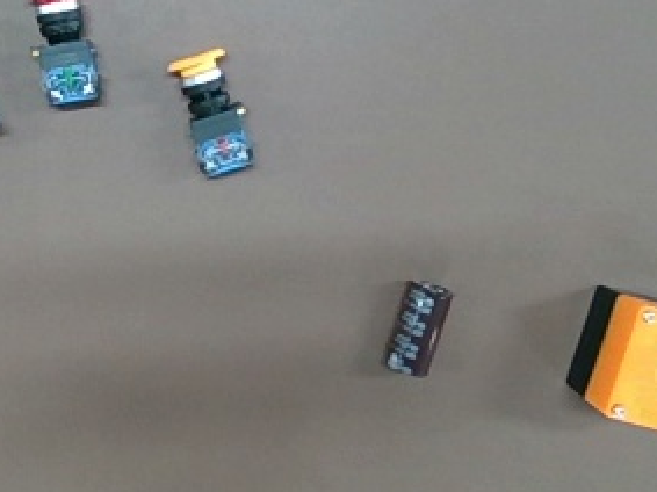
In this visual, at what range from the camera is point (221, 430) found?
648 mm

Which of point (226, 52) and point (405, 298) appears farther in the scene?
point (405, 298)

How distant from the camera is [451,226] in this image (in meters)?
0.647

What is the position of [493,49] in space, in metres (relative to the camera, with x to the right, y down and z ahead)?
(0.109, -0.133, 0.629)

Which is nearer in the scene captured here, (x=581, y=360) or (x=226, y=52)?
(x=226, y=52)

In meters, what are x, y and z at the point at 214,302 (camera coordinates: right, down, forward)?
(-0.081, 0.040, 0.631)

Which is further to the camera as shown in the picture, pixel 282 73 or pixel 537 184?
pixel 537 184

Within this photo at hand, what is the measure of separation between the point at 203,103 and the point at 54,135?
0.348 ft

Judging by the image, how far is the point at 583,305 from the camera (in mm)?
673

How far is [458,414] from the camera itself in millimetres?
674

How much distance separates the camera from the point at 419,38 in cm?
62.0

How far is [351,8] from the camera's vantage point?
0.608 meters

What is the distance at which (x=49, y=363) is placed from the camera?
0.619m

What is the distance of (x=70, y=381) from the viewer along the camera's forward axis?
2.048 ft

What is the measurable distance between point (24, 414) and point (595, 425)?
41.3 centimetres

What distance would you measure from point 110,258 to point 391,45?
24.1 cm

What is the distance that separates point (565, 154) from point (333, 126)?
162 mm

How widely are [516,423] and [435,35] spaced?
0.930 ft

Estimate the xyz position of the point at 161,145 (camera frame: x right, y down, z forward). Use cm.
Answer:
(-11.4, -6.9, 60.4)

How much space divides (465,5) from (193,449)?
36.2cm

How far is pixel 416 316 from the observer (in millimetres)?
632
